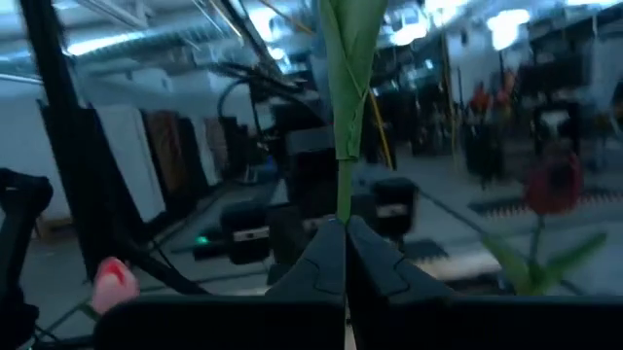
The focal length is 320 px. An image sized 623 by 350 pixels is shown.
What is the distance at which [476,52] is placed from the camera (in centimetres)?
455.9

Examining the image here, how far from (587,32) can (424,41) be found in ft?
6.483

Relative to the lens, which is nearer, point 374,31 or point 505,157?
point 374,31

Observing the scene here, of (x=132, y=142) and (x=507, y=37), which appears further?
(x=507, y=37)

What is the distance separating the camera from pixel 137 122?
3783 millimetres

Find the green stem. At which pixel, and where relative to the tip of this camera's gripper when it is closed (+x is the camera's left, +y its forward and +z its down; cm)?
(347, 97), offset (0.0, -0.2, -4.5)

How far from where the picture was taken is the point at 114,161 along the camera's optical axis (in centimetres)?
344.0

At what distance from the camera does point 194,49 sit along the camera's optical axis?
4.511m

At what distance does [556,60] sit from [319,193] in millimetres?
5178

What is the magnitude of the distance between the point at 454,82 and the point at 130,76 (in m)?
4.763

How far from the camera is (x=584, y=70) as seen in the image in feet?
13.069

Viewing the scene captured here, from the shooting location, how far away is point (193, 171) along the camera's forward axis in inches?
190.27

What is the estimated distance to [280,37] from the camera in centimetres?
419.0

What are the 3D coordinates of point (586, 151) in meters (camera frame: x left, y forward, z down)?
(-3.597, 4.129, -0.322)

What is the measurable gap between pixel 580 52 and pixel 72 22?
6.556 m

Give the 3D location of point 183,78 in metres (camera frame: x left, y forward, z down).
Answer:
(1.922, 4.581, -1.422)

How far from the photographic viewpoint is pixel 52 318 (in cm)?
237.0

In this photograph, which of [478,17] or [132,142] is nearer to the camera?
[132,142]
